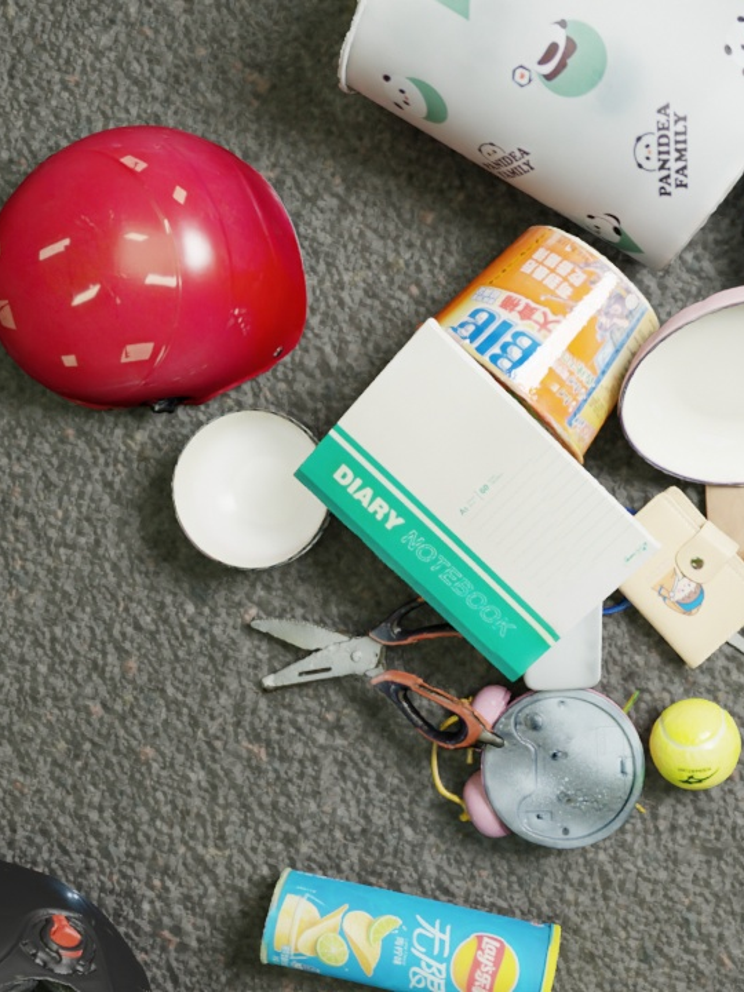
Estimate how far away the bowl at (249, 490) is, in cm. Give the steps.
Endpoints: (249, 410), (249, 570)
True size ≈ 11.8 cm
Apparent size = 570 - 410 = 160 px
Focal length ≈ 1260 px
Distance from the camera = focal length * true size / apparent size = 1260 * 11.8 / 160 = 92.9 cm
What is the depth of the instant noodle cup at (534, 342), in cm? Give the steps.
Endpoints: (477, 276), (613, 410)
True size ≈ 13.4 cm
Apparent size = sqrt((613 - 477)^2 + (410 - 276)^2) = 191 px
Distance from the camera = focal length * true size / apparent size = 1260 * 13.4 / 191 = 88.4 cm
